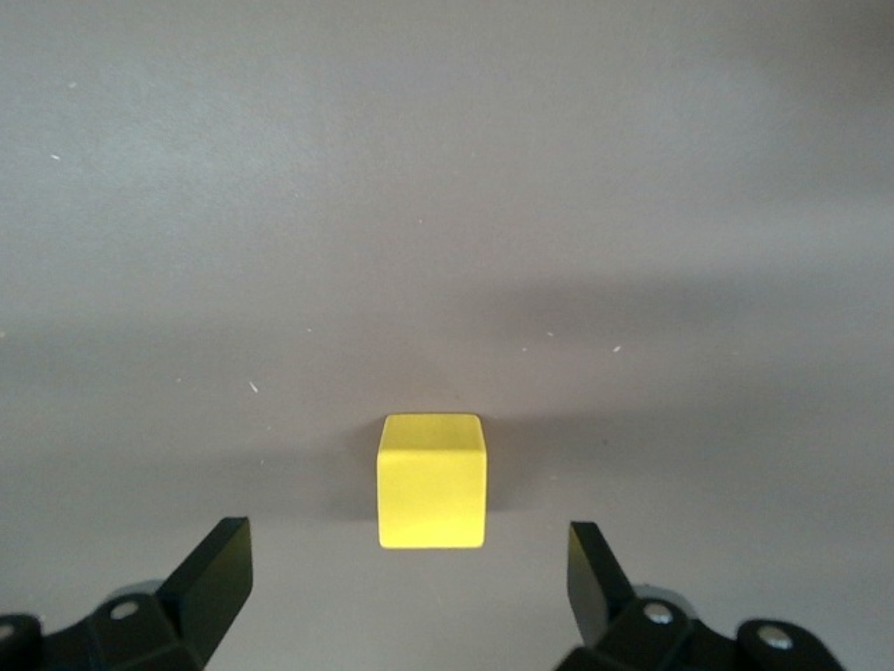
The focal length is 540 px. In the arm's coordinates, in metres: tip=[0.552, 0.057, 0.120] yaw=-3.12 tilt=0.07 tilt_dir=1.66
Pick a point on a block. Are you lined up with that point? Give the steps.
Block: at (432, 481)
Going straight down, the gripper lands at: (426, 405)
Gap right in the image ≈ 0.003 m
Gap up in the image ≈ -0.023 m
Image right, in the arm's axes = (cos(yaw), sin(yaw)) = (cos(-3.12), sin(-3.12)) = (-1.000, -0.022)
Image up, in the arm's axes = (-sin(yaw), cos(yaw)) = (0.022, -1.000)
Move = gap right · image right + gap up · image up = 0.003 · (-1.000, -0.022) + (-0.023) · (0.022, -1.000) = (-0.004, 0.023) m
Target = tip + move = (0.552, 0.057) + (-0.004, 0.023) = (0.548, 0.080) m
Length of the move = √((-0.004)² + 0.023²) = 0.023 m
Lined up (within 0.02 m)? 0.023 ≥ 0.02, so no
